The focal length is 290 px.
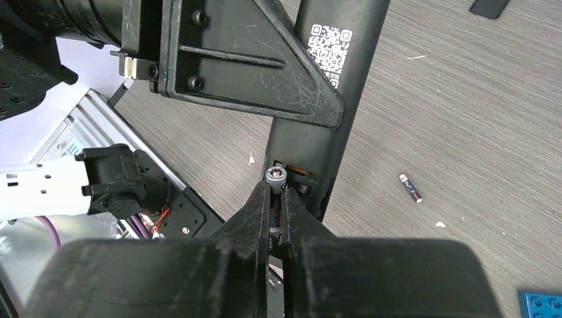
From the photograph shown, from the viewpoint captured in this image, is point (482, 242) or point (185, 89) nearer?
point (185, 89)

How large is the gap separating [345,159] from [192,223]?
257 millimetres

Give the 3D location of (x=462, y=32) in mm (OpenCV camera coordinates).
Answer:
(261, -185, 411)

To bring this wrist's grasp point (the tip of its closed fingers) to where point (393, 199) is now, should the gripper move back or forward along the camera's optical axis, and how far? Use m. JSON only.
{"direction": "forward", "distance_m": 0.234}

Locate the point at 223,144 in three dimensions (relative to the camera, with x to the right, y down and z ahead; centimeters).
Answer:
(-10.0, -2.7, 48.2)

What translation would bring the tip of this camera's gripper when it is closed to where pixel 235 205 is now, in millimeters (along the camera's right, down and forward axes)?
(-71, 55, 299)

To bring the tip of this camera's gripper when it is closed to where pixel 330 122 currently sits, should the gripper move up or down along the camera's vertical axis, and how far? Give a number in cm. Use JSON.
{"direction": "up", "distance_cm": 3.4}

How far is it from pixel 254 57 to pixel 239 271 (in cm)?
10.7

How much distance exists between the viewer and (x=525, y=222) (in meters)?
0.335

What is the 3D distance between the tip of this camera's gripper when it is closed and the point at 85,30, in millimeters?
146

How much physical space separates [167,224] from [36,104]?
0.996ft

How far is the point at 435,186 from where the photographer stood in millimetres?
372

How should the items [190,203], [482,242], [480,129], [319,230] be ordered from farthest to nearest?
[190,203], [480,129], [482,242], [319,230]

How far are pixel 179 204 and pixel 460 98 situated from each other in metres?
0.448

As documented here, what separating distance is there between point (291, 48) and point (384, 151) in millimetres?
311

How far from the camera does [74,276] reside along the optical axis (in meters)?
0.031

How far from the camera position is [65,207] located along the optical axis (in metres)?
0.330

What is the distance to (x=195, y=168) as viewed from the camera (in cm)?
48.6

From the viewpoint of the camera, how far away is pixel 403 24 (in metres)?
0.440

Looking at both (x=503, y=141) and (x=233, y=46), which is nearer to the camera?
(x=233, y=46)

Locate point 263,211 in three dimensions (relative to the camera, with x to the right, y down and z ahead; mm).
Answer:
(-7, 19, 106)

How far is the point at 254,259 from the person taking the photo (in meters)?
0.061

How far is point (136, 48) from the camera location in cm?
12.8

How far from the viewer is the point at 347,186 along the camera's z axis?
15.96 inches

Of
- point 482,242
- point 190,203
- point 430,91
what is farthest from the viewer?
point 190,203

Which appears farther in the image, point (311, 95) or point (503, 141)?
point (503, 141)

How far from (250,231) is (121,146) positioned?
1.232ft
